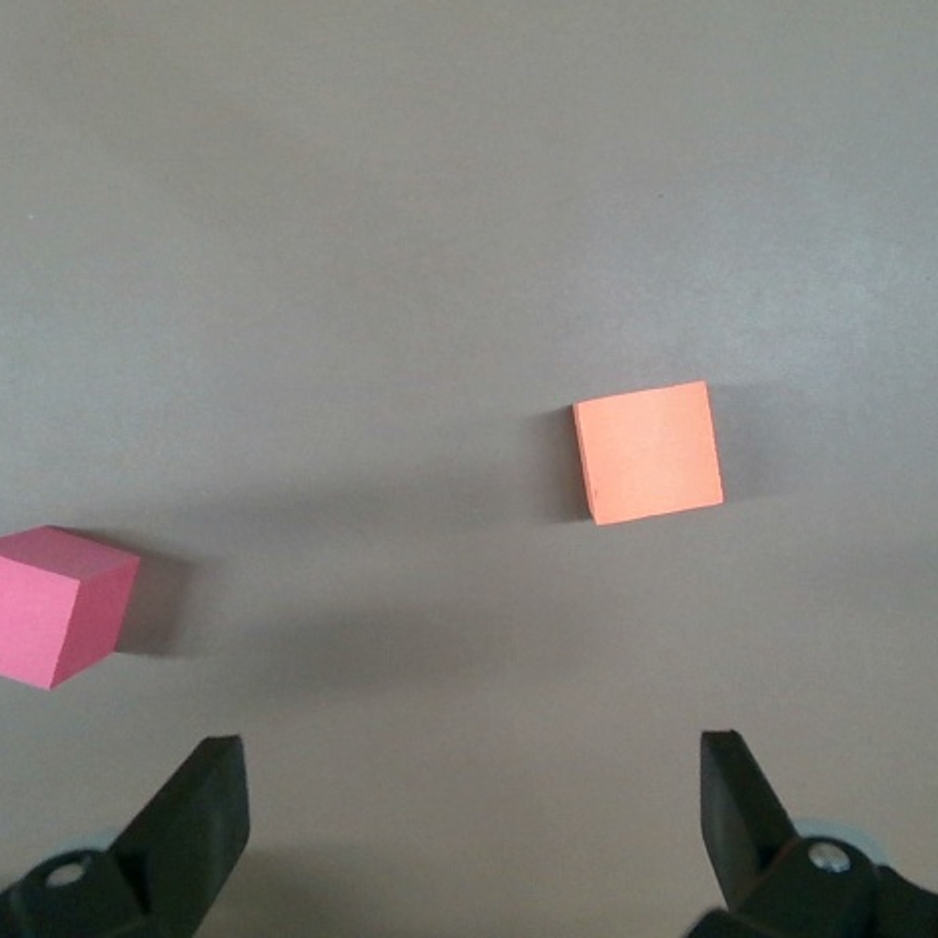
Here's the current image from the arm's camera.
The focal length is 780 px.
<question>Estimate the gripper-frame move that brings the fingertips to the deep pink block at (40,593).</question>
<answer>left by 9.0 inches, then down by 1.2 inches, then forward by 8.5 inches</answer>
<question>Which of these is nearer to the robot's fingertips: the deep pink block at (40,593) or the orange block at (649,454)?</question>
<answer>the orange block</answer>
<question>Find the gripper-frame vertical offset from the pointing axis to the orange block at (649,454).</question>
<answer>up by 1.6 inches</answer>
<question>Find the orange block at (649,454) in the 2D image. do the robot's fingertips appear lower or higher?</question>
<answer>lower</answer>
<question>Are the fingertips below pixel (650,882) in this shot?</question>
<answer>no</answer>
